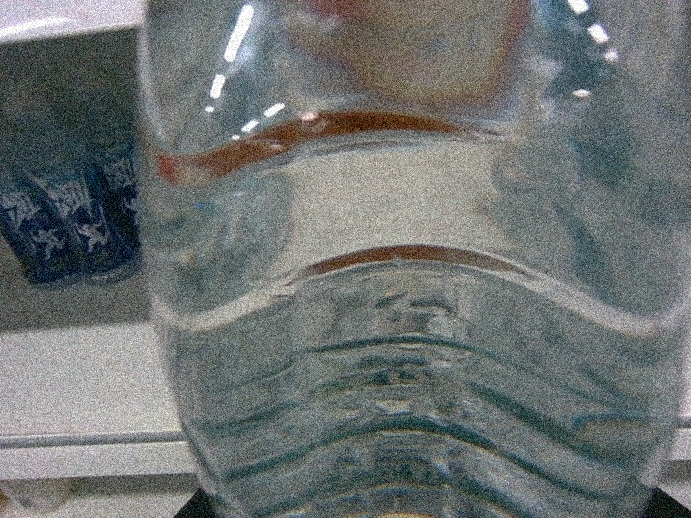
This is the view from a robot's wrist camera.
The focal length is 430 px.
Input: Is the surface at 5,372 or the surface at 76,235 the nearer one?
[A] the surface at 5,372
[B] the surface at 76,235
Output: A
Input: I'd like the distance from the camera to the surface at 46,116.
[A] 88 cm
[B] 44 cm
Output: B
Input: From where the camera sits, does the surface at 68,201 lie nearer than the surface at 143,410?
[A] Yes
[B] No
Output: B
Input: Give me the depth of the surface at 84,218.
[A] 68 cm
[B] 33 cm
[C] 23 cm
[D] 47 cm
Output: D
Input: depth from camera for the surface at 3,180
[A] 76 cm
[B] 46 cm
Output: B
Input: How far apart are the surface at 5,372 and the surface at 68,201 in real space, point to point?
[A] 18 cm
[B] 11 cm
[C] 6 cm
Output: A
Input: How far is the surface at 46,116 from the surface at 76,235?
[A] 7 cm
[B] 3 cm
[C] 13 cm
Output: C
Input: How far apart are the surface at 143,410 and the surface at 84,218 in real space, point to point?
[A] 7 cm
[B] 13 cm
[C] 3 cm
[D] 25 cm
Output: D
